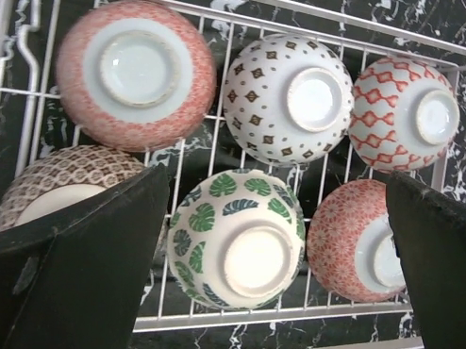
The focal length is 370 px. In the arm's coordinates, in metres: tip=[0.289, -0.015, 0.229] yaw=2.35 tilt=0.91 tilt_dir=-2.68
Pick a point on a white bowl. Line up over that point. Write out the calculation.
White bowl: at (288, 103)
Going straight down, the gripper lands at: (194, 141)
Error right in the image ≈ 0.051 m
Error up in the image ≈ 0.034 m
Image right, in the arm's axes = (cos(yaw), sin(yaw)) = (cos(2.35), sin(2.35)) = (-0.703, 0.711)
Image up, in the arm's axes = (-sin(yaw), cos(yaw)) = (-0.711, -0.703)
Move = error right × image right + error up × image up = 0.051 × (-0.703, 0.711) + 0.034 × (-0.711, -0.703) = (-0.060, 0.012) m
New position = tip + move = (0.289, -0.015) + (-0.060, 0.012) = (0.229, -0.003) m
Length of the move = √((-0.060)² + 0.012²) = 0.061 m
Lined up before moving (within 0.02 m)? 0.061 ≥ 0.02, so no
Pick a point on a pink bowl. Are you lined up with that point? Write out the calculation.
Pink bowl: at (353, 258)
Going straight down, the gripper lands at: (194, 141)
Error right in the image ≈ 0.117 m
Error up in the image ≈ -0.095 m
Image right, in the arm's axes = (cos(yaw), sin(yaw)) = (cos(2.35), sin(2.35)) = (-0.703, 0.711)
Image up, in the arm's axes = (-sin(yaw), cos(yaw)) = (-0.711, -0.703)
Move = error right × image right + error up × image up = 0.117 × (-0.703, 0.711) + (-0.095) × (-0.711, -0.703) = (-0.015, 0.150) m
New position = tip + move = (0.289, -0.015) + (-0.015, 0.150) = (0.274, 0.135) m
Length of the move = √((-0.015)² + 0.150²) = 0.151 m
Lined up (within 0.02 m)? 0.151 ≥ 0.02, so no
